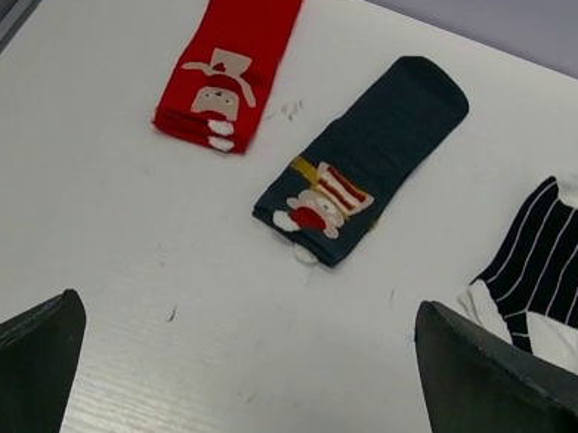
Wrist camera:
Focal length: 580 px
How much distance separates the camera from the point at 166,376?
about 38.1 centimeters
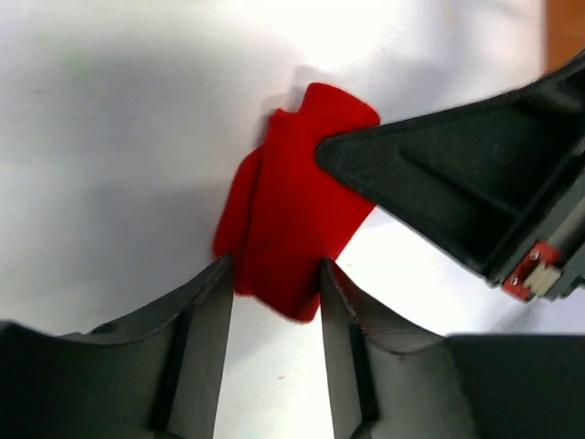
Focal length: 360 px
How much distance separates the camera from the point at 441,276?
about 33.1 centimeters
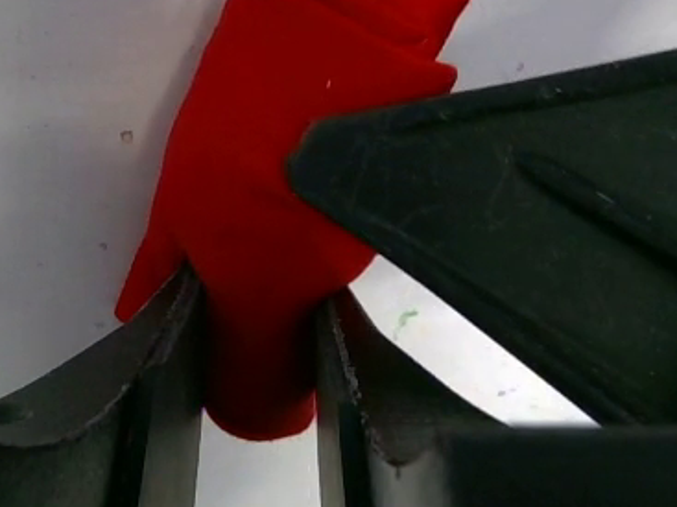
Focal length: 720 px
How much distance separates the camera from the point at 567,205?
about 10.2 centimeters
